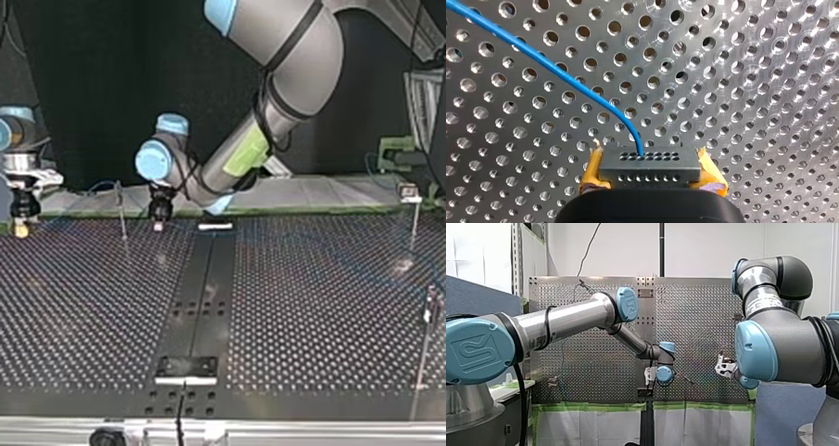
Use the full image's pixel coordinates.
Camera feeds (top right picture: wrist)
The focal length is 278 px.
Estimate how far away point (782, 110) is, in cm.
21.9
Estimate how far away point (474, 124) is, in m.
0.195
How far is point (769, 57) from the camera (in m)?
0.198
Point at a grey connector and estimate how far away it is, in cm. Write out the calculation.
Location: (650, 176)
Edges: (599, 168), (700, 167)
Span in the image = √((700 − 599)² + (168 − 167)²) = 101 px
Physical span ≈ 4.2 cm
Distance = focal length × physical span / span in the image = 278 × 4.2 / 101 = 11.6 cm
